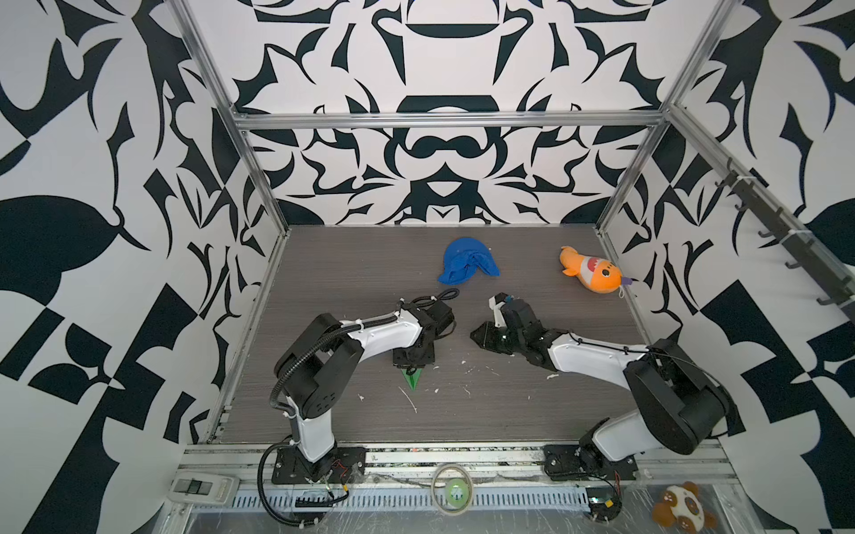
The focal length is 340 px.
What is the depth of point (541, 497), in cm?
72.3
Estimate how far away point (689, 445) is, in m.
0.432
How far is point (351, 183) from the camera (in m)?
1.150
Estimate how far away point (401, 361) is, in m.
0.812
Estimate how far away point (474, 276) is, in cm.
111.8
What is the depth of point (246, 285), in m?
1.058
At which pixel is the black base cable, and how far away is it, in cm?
(261, 460), 70.0 cm
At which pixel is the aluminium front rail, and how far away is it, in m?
(204, 466), 0.764 m
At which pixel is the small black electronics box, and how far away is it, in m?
(604, 502), 0.718 m
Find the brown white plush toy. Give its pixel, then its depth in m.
(681, 507), 0.681 m
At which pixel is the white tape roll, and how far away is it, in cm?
(433, 495), 70.3 cm
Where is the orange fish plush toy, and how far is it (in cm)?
(600, 275), 100.1 cm
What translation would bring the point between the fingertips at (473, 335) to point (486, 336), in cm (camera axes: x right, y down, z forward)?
1.7, -2.1, -10.5
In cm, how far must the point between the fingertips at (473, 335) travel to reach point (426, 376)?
16.3
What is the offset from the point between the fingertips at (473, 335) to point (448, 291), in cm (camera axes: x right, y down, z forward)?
-7.2, -13.0, -10.0
